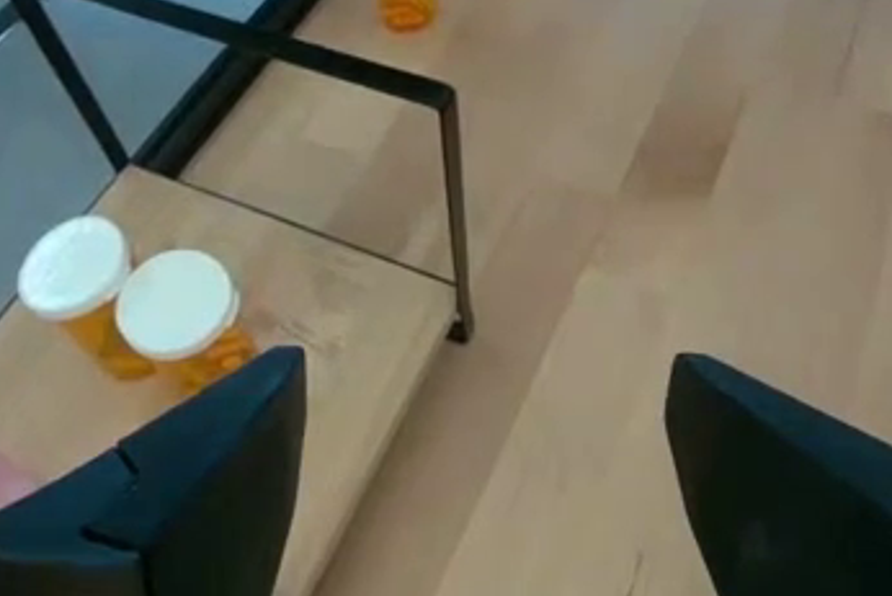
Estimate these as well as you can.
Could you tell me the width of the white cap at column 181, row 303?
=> 4.4 centimeters
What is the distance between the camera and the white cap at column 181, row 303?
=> 32.0 centimeters
